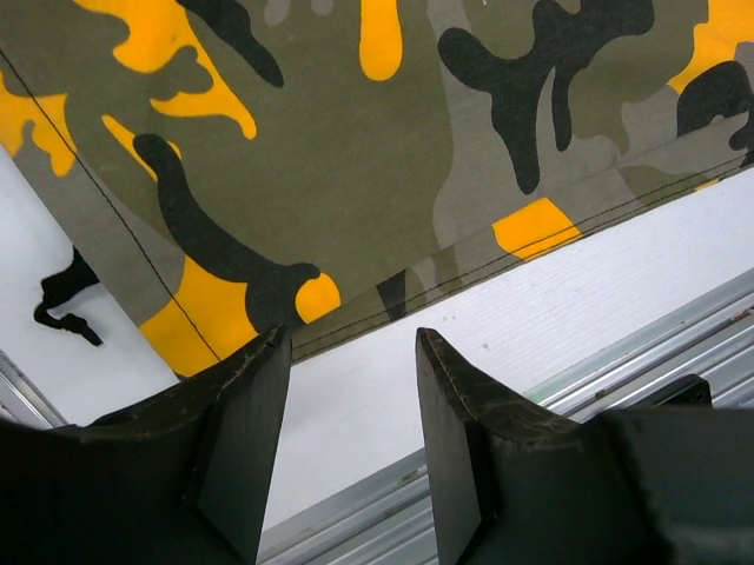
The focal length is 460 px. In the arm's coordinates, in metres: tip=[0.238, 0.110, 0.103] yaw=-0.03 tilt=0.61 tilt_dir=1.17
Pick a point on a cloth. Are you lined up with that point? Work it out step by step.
Cloth: pixel (388, 153)
Going straight down, the gripper lands at: (316, 266)
Gap right in the image ≈ 0.035 m
Gap up in the image ≈ 0.053 m
Image right, in the arm's axes = (cos(yaw), sin(yaw)) = (cos(-0.03), sin(-0.03)) = (1.000, -0.030)
Image up, in the arm's axes = (-sin(yaw), cos(yaw)) = (0.030, 1.000)
Move = gap right × image right + gap up × image up = 0.035 × (1.000, -0.030) + 0.053 × (0.030, 1.000) = (0.037, 0.052) m
New position = tip + move = (0.238, 0.110) + (0.037, 0.052) = (0.275, 0.162) m
Length of the move = √(0.037² + 0.052²) = 0.064 m
Lined up (within 0.02 m)? 0.064 ≥ 0.02, so no
